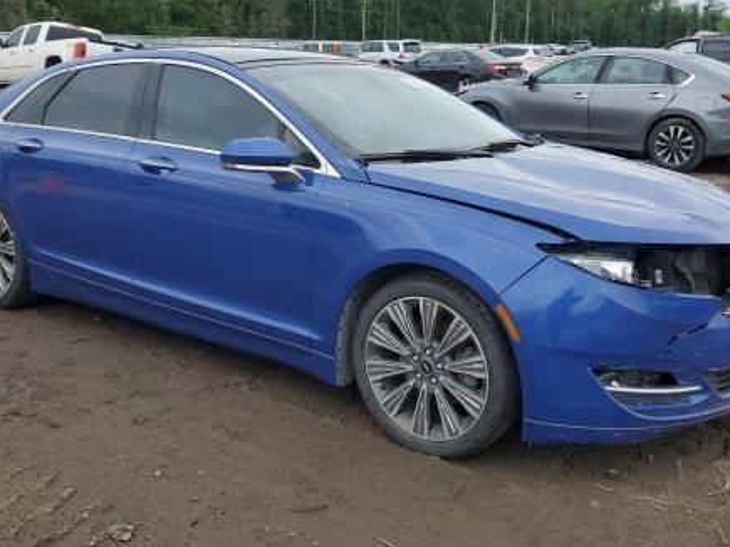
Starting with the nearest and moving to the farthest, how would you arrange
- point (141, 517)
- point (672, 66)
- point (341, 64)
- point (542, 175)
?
point (141, 517) → point (542, 175) → point (341, 64) → point (672, 66)

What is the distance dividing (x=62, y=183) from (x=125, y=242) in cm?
60

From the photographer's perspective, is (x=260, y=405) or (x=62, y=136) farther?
(x=62, y=136)

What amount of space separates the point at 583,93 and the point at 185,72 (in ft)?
27.7

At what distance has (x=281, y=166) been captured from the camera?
404 centimetres

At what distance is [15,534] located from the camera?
3.20 m

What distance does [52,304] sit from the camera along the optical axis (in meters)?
5.73

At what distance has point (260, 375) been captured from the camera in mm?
4647

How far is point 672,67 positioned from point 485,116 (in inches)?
290

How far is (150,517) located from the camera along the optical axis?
331cm

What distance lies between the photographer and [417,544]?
317 centimetres

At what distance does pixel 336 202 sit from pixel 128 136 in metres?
1.49

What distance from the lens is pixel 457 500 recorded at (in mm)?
3448

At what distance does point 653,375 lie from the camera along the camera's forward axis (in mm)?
3515

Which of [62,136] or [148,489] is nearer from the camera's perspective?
[148,489]

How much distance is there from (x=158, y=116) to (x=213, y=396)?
1475mm

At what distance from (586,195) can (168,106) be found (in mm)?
2188

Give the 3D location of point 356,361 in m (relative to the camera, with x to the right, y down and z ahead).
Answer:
(-0.04, 0.37, 3.97)

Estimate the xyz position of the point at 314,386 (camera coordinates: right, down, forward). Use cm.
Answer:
(-24, 54, 451)

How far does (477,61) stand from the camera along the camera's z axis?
26.2m

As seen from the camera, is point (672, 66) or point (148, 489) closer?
point (148, 489)

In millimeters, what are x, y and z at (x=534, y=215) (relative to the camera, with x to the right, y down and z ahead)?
(646, -221, 3552)

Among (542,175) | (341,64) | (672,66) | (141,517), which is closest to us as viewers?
(141,517)
